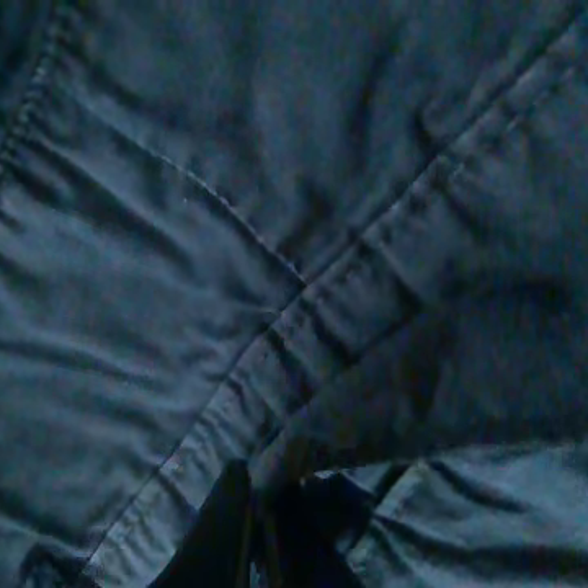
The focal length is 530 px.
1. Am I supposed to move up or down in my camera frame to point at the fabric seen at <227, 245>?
Up.
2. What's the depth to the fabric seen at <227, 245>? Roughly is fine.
Approx. 4 inches.
